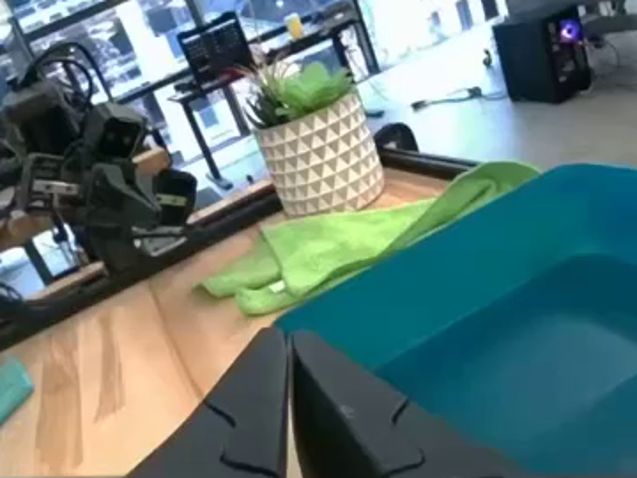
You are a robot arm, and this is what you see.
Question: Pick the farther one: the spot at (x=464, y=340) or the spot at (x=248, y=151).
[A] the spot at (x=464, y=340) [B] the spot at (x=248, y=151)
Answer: B

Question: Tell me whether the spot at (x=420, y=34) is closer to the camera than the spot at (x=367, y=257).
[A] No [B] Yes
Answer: A

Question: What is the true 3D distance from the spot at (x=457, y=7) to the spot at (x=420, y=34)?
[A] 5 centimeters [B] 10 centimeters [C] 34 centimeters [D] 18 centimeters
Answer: C

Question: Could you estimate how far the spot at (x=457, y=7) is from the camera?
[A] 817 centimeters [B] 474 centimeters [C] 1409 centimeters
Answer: B

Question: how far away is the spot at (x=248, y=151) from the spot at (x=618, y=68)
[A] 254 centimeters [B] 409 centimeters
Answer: A

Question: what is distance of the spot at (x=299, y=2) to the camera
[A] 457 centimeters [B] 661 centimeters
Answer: A

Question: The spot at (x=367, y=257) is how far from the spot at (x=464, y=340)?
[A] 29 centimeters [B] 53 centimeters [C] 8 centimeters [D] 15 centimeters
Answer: D

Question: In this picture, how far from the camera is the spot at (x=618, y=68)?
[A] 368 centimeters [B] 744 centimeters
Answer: A

